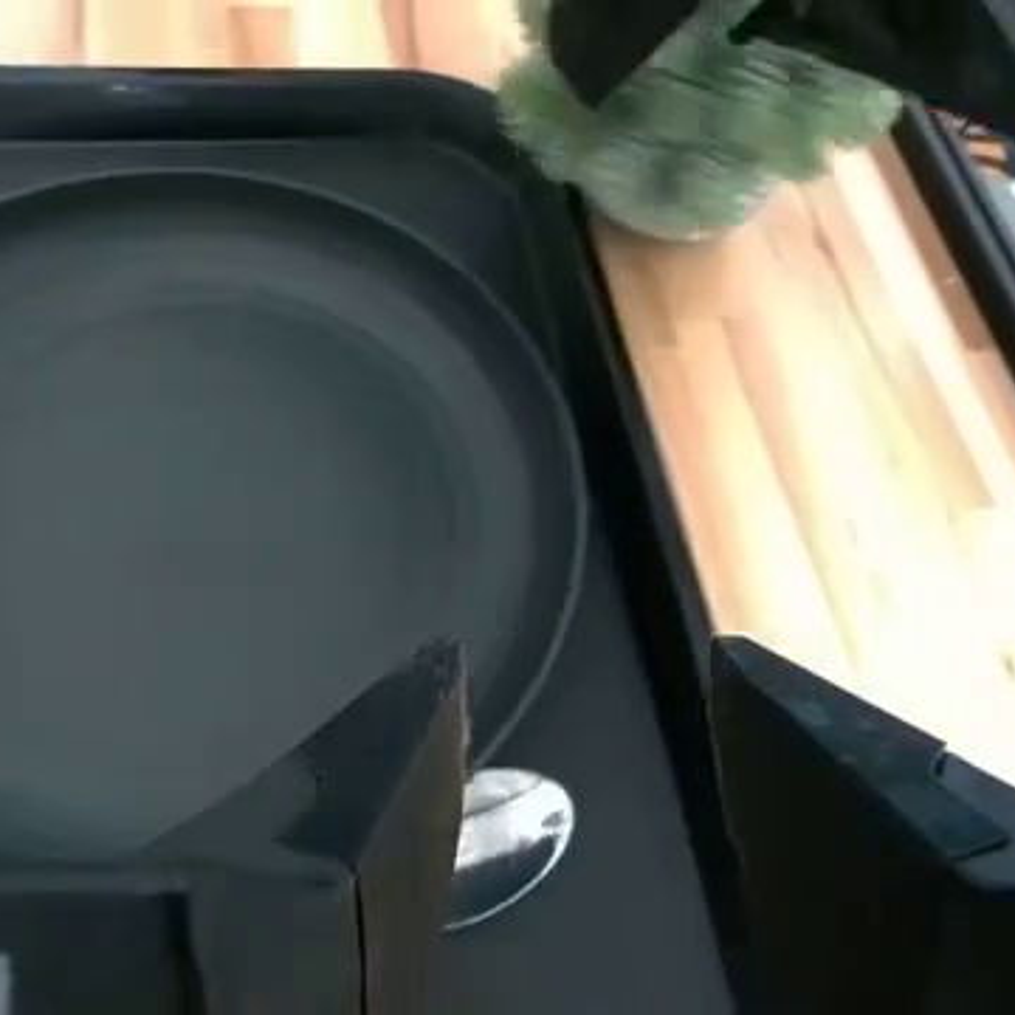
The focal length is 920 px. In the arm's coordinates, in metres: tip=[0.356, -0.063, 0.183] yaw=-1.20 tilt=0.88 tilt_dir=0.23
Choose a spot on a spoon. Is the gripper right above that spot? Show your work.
Spoon: pixel (514, 833)
Where the gripper would land: (439, 877)
Error right in the picture ~ 0.020 m
Error up in the picture ~ 0.009 m
Picture right, in the arm's axes = (cos(yaw), sin(yaw)) = (cos(-1.20), sin(-1.20)) = (0.362, -0.932)
Picture up, in the arm's axes = (-sin(yaw), cos(yaw)) = (0.932, 0.362)
Move = error right * picture right + error up * picture up = 0.020 * (0.362, -0.932) + 0.009 * (0.932, 0.362) = (0.016, -0.015) m
Goal = tip + move = (0.356, -0.063) + (0.016, -0.015) = (0.372, -0.078) m
Distance to move = sqrt(0.016**2 + (-0.015)**2) = 0.022 m
Lined up (within 0.02 m)? 0.022 >= 0.02, so no
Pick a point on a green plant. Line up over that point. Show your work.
Green plant: pixel (728, 117)
Where the gripper would land: (439, 877)
Error right in the picture ~ 0.067 m
Error up in the picture ~ 0.203 m
Picture right, in the arm's axes = (cos(yaw), sin(yaw)) = (cos(-1.20), sin(-1.20)) = (0.362, -0.932)
Picture up, in the arm's axes = (-sin(yaw), cos(yaw)) = (0.932, 0.362)
Move = error right * picture right + error up * picture up = 0.067 * (0.362, -0.932) + 0.203 * (0.932, 0.362) = (0.213, 0.011) m
Goal = tip + move = (0.356, -0.063) + (0.213, 0.011) = (0.569, -0.052) m
Distance to move = sqrt(0.213**2 + 0.011**2) = 0.213 m
Lined up before the move (within 0.02 m)? 0.213 >= 0.02, so no
